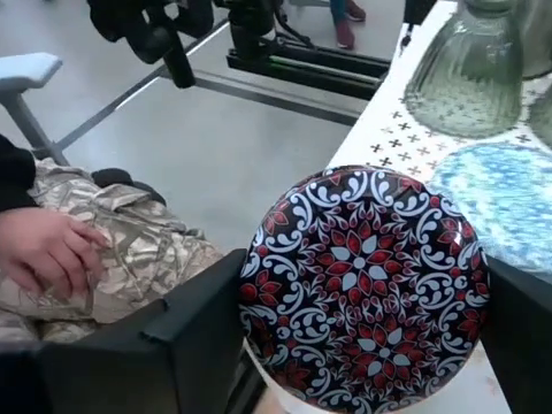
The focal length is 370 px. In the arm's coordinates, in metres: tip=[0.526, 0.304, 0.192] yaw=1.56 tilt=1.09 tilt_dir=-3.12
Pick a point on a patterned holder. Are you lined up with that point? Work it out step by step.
Patterned holder: pixel (362, 282)
Spot straight below the gripper: (363, 269)
Offset right in the image ~ -0.002 m
Offset up in the image ~ -0.014 m
Image right, in the arm's axes = (cos(yaw), sin(yaw)) = (cos(1.56), sin(1.56)) = (0.011, 1.000)
Image up, in the arm's axes = (-sin(yaw), cos(yaw)) = (-1.000, 0.011)
Move = offset right * image right + offset up * image up = -0.002 * (0.011, 1.000) + (-0.014) * (-1.000, 0.011) = (0.014, -0.002) m
Target = tip + move = (0.526, 0.304) + (0.014, -0.002) = (0.540, 0.302) m
Length of the move = sqrt(0.014**2 + (-0.002)**2) = 0.014 m
Lined up (within 0.02 m)? 0.014 < 0.02, so yes
